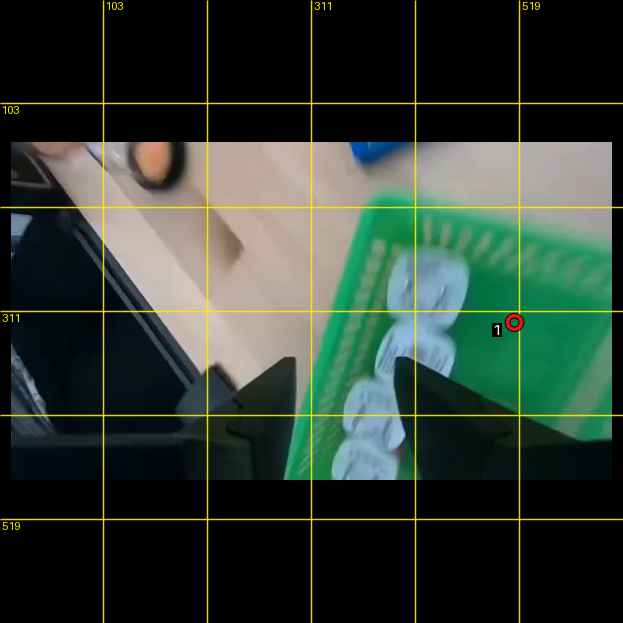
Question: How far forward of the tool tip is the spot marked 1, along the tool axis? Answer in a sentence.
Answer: The spot marked 1 lies ahead of the gripper tips, along the gripper axis, by 4.1 cm.

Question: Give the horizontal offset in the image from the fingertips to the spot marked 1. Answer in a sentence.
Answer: To be in line with the spot marked 1, the fingertips should slide 8.1 cm to the right.

